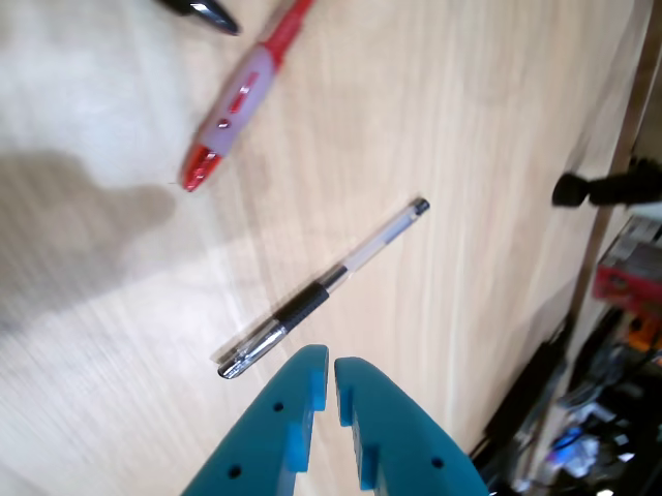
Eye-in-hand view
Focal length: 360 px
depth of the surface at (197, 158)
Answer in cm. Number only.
13.1
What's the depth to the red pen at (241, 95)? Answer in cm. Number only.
13.1
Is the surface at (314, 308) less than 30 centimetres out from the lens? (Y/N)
Y.
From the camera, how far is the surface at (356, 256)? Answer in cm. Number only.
21.2
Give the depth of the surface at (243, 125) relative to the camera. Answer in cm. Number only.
13.4
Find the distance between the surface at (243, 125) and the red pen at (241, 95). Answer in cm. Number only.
1.0
